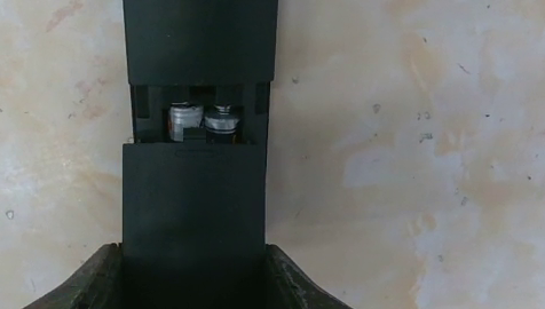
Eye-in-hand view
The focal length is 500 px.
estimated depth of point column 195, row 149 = 4.8 in
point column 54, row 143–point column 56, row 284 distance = 2.0 in
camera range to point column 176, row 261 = 4.8 in
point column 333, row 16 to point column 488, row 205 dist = 3.3 in
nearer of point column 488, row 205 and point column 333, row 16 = point column 333, row 16
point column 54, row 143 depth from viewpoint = 5.4 in
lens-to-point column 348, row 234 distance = 6.6 in
